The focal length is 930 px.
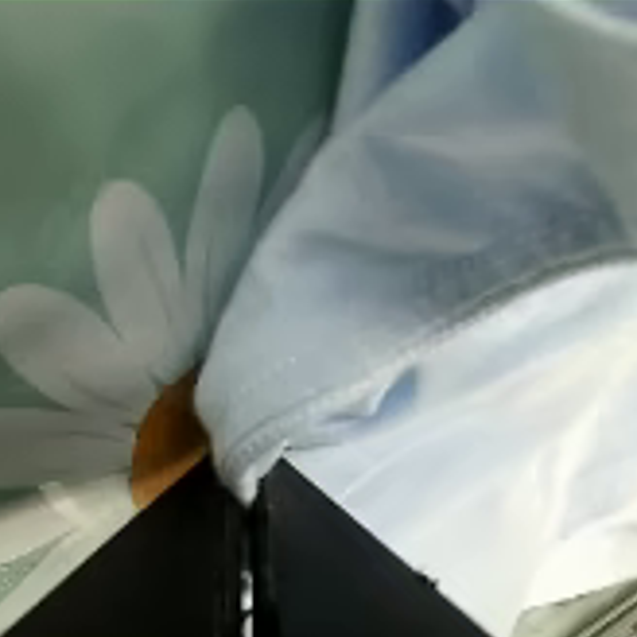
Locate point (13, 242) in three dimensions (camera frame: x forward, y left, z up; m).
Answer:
(0.118, 0.039, 0.010)

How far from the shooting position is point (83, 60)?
11.2 cm

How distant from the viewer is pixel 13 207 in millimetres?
116

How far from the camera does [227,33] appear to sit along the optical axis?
0.411 feet

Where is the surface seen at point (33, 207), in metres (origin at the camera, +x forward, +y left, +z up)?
(0.118, 0.036, 0.014)

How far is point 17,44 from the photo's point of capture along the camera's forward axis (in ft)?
0.346

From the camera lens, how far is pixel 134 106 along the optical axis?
0.121 m

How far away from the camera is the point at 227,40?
126 mm

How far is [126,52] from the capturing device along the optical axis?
11.6 cm

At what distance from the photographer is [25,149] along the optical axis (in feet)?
0.369

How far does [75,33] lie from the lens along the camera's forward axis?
110 mm
